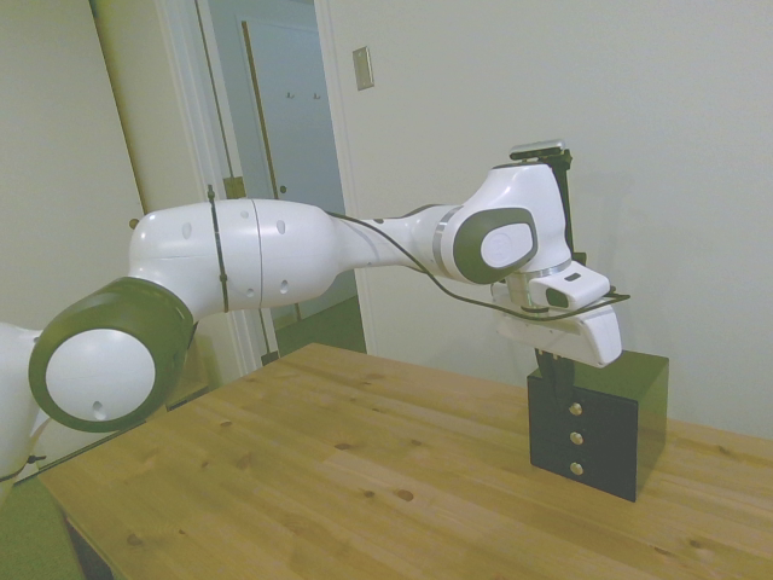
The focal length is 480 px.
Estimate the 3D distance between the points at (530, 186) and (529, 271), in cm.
10.4
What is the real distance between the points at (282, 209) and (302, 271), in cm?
6.1
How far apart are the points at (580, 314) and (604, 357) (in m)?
0.06
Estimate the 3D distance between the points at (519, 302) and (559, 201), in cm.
13.5
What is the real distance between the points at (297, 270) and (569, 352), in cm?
36.6
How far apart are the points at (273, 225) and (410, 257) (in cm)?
23.8
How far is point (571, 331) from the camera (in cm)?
58.8
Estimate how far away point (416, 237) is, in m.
0.61
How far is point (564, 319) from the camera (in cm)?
59.5
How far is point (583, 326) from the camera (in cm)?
56.2
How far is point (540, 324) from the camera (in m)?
0.64
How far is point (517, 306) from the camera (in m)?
0.67
